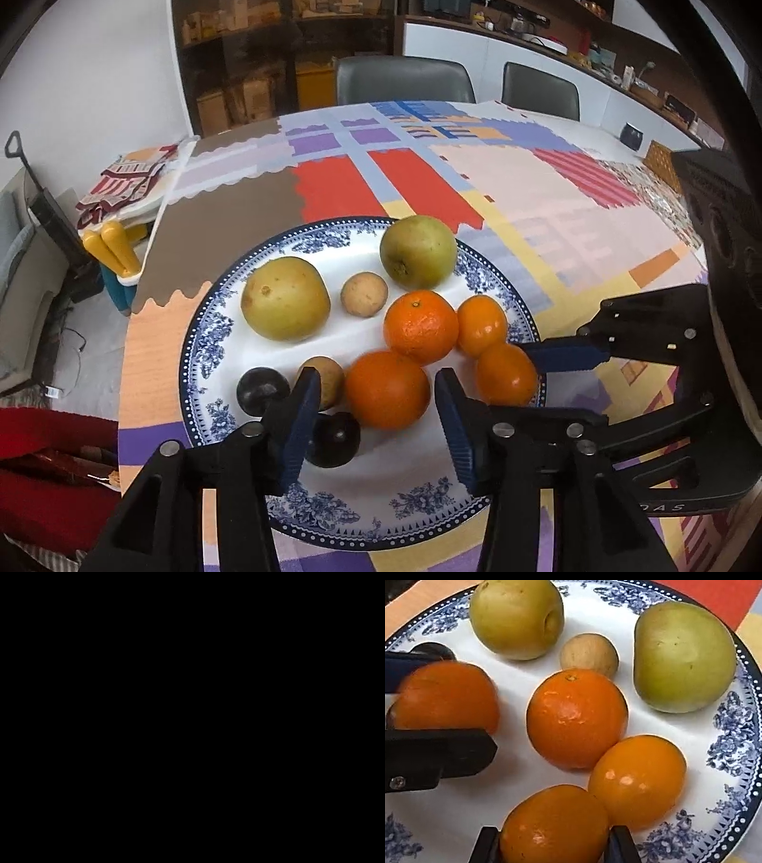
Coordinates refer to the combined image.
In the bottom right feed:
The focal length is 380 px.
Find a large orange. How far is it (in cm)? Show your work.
Position in the image: (450, 696)
Edge pixels: (397, 693), (497, 699)
Apparent span = sqrt((497 - 397)^2 + (699 - 693)^2) = 100 px
Real span ≈ 3.8 cm
Depth = focal length * real span / apparent span = 380 * 3.8 / 100 = 14.4 cm
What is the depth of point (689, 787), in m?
0.140
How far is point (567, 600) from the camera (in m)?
0.226
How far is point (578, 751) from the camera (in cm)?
13.8
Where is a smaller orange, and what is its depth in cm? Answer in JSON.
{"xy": [554, 835], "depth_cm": 10.3}
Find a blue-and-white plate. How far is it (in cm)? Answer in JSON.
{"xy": [744, 712], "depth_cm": 15.3}
